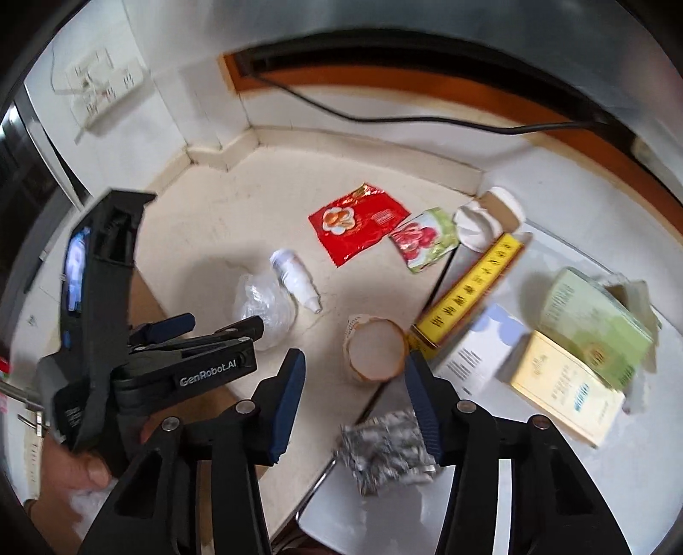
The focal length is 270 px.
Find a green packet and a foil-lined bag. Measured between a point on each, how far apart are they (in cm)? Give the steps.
Green packet: pixel (425, 238), depth ≈ 22.5 cm
Foil-lined bag: pixel (383, 451), depth ≈ 12.9 cm
Gap across the image ≈ 14.7 cm
Depth gap = 22.5 − 12.9 = 9.6 cm
Total distance = √(gap across the image² + depth gap²) = √(14.7² + 9.6²) = 17.6 cm
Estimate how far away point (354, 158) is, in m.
0.329
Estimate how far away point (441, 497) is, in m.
0.145
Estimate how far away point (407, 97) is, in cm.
22.6
